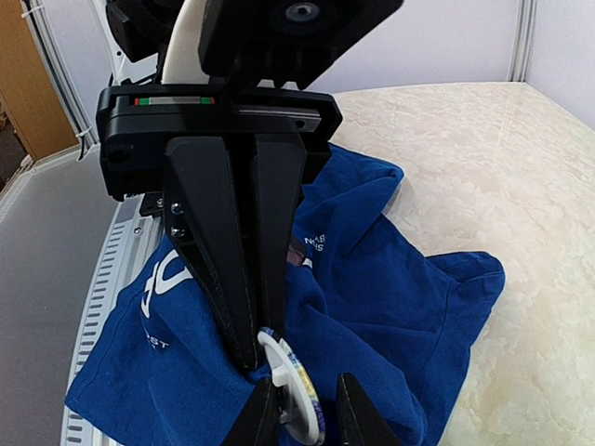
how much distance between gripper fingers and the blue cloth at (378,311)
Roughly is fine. ~16 cm
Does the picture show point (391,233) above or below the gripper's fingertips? above
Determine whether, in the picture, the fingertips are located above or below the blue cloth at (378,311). below
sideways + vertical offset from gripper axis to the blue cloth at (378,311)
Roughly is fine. right: 6 cm / down: 8 cm
